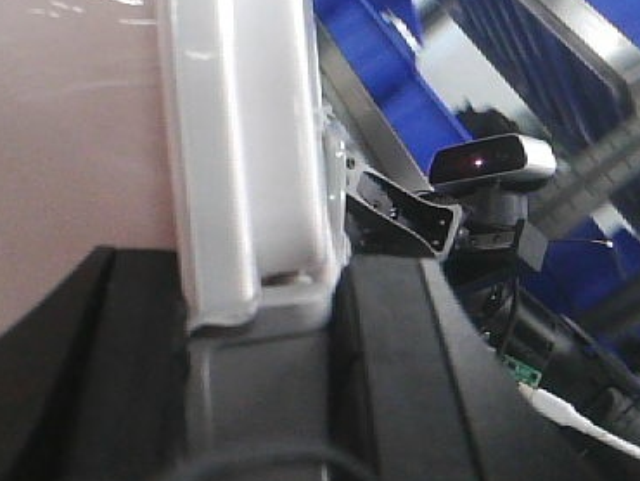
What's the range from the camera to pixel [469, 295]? 49.5 cm
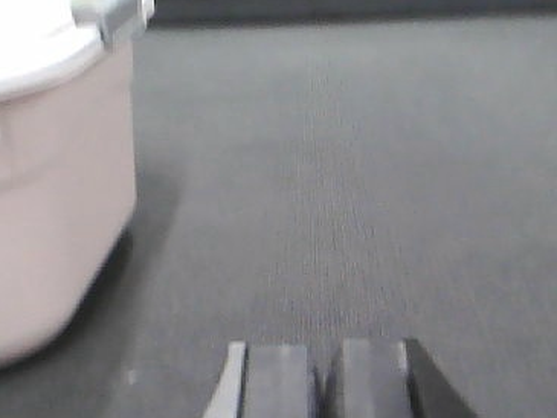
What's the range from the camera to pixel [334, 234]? 47.2 cm
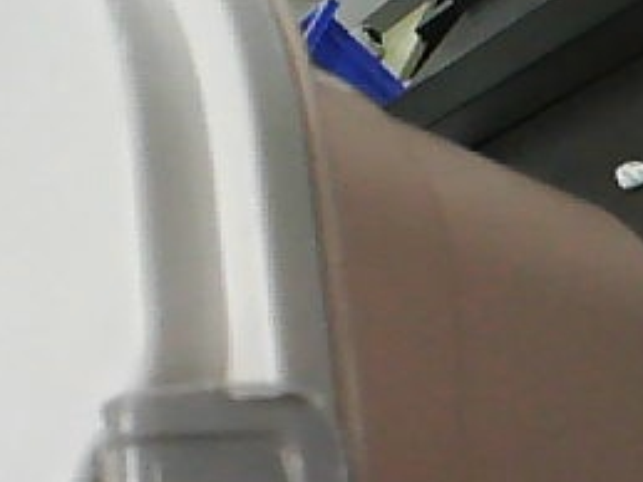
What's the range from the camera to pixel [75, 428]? 13.2 cm
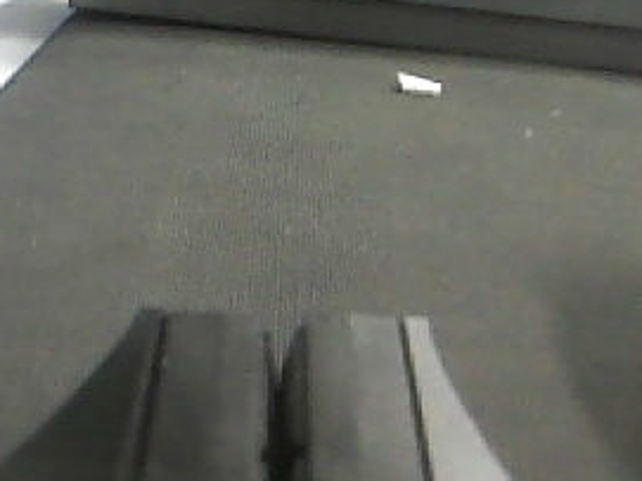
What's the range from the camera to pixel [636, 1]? 103.9 cm
